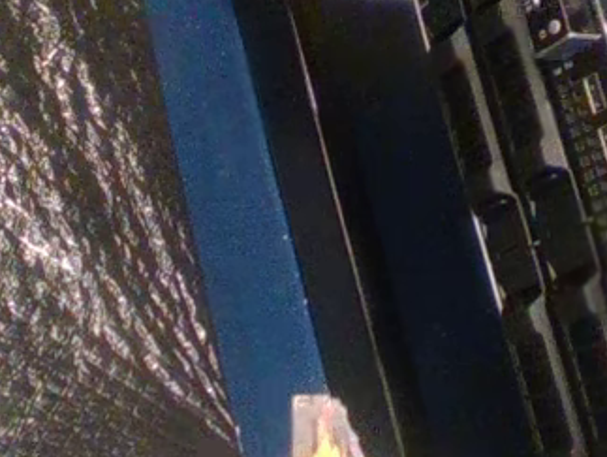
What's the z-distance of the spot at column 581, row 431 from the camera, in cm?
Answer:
41.2 cm.
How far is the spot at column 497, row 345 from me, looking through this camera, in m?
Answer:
0.459 m.
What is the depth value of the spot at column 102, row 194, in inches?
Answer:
18.7 in.
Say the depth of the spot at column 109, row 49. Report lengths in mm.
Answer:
496 mm.
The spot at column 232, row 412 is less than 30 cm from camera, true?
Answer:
Nope.
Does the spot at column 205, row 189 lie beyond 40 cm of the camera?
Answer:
Yep.
